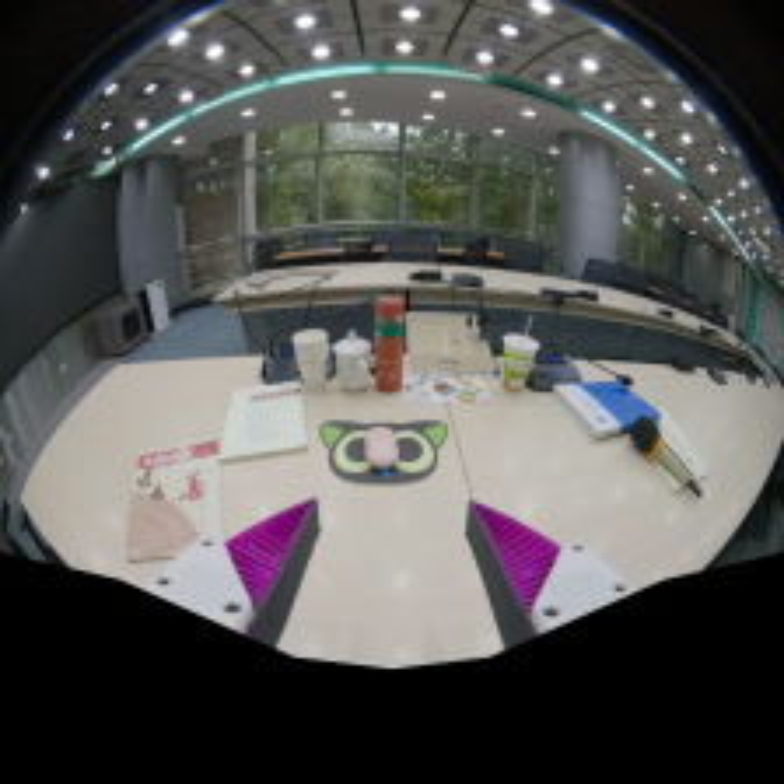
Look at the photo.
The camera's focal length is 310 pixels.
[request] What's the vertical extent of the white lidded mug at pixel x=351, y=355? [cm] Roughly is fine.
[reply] 12 cm
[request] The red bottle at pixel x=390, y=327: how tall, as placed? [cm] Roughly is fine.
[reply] 22 cm
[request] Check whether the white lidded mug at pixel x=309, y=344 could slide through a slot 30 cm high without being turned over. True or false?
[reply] true
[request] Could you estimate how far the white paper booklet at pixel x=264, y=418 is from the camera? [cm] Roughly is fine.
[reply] 62 cm
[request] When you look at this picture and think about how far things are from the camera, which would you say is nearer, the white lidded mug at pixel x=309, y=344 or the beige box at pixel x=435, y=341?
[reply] the white lidded mug
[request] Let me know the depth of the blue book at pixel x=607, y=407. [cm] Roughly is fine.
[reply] 63 cm
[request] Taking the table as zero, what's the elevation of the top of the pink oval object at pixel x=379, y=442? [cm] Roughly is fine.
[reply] 3 cm
